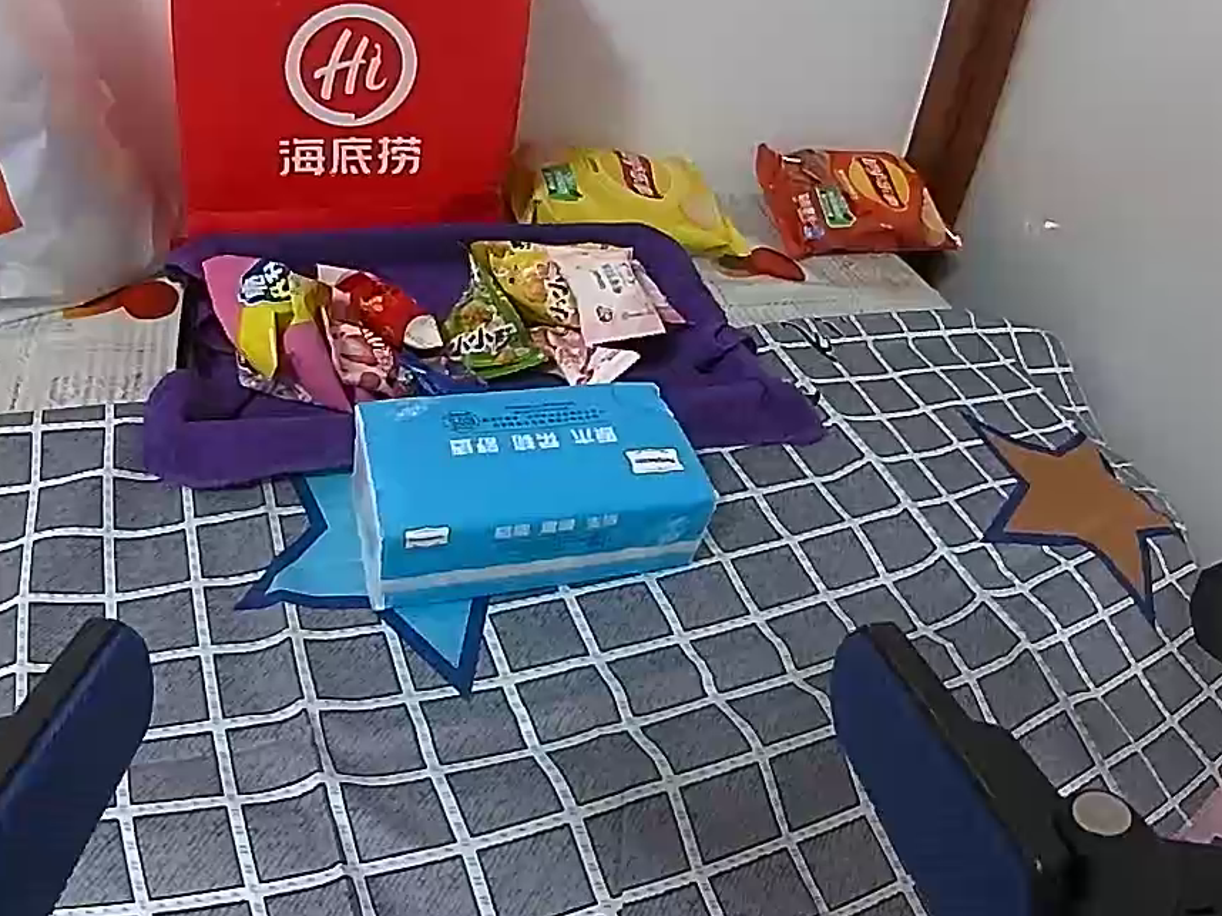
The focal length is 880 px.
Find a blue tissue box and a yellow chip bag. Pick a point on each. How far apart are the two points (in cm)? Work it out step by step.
Blue tissue box: pixel (543, 486), depth ≈ 37.9 cm
Yellow chip bag: pixel (590, 183), depth ≈ 66.1 cm
Difference across the image ≈ 20.7 cm
Depth difference = 66.1 − 37.9 = 28.2 cm
Straight-line distance = √(difference across the image² + depth difference²) = √(20.7² + 28.2²) = 35.0 cm
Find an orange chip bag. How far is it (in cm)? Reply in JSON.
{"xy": [828, 195], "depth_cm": 71.8}
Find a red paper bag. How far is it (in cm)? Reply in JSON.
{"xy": [352, 16], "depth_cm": 50.6}
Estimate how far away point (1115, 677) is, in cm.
36.6
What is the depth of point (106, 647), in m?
0.096
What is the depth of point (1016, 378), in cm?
58.9
